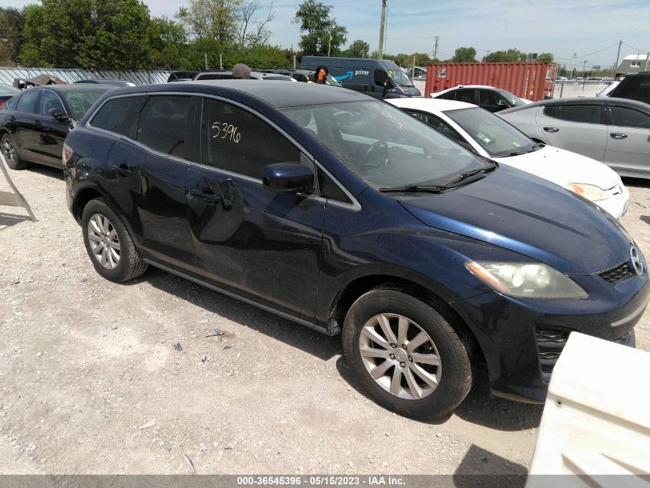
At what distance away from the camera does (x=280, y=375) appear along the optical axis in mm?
3125

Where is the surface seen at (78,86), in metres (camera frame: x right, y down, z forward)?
(-4.17, -2.66, 8.27)

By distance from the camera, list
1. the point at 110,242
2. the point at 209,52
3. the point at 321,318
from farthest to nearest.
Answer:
the point at 209,52, the point at 110,242, the point at 321,318

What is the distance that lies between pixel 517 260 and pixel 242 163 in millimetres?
1784

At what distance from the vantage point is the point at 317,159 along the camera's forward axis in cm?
284

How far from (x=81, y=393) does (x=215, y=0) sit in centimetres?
4598

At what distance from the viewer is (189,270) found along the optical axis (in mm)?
3632

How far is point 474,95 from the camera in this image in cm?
1427

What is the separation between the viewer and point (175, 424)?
2706mm

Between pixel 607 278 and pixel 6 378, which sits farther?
pixel 6 378

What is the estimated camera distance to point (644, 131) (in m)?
7.77

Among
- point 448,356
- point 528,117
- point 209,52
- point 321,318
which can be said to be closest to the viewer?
point 448,356

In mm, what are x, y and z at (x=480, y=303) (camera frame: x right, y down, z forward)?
(729, 279, 2299)

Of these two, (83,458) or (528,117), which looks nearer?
(83,458)

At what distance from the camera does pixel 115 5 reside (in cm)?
3343

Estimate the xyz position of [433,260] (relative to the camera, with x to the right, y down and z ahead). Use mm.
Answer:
(530, 83, 2399)

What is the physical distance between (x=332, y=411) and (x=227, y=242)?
4.16 ft

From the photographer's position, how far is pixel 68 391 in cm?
297

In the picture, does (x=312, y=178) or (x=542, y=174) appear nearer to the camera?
(x=312, y=178)

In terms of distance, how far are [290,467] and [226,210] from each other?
1.61 meters

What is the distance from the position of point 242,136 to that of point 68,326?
1.99 meters

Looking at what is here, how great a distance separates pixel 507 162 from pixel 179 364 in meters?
3.91

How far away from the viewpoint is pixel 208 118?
3392 millimetres
